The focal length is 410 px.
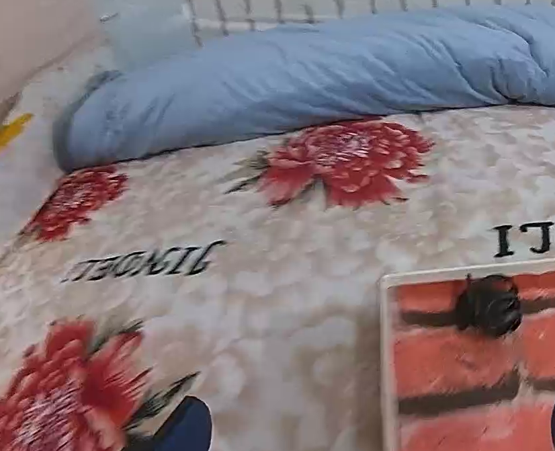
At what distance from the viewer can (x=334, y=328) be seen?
337 mm

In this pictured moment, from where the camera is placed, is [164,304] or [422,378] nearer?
[422,378]

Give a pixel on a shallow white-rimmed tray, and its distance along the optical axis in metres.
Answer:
(388, 394), 0.240 metres

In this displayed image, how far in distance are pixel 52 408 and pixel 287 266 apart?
0.30 metres

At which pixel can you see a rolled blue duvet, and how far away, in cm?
[447, 71], 61.3 cm

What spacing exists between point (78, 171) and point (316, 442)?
871 millimetres

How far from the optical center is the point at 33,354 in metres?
0.45

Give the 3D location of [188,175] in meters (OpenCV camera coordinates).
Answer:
(-0.157, -0.089, 0.714)

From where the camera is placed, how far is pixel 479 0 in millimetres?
863

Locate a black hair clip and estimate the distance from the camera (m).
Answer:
(487, 310), 0.271 m

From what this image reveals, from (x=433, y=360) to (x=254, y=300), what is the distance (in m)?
0.18

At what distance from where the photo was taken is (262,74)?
2.379ft

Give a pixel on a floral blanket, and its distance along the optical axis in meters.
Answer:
[245, 273], 0.438 meters

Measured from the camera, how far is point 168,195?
0.67 m

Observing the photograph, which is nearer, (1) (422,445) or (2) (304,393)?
(1) (422,445)

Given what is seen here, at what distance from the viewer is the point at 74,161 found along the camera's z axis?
0.90 m

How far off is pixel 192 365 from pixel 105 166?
27.13 inches

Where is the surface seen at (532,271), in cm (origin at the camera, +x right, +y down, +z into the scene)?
(20.5, 3.4, 29.1)

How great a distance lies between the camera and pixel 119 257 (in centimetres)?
55.8

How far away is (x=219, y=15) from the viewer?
3.472ft

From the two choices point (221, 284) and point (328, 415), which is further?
point (221, 284)
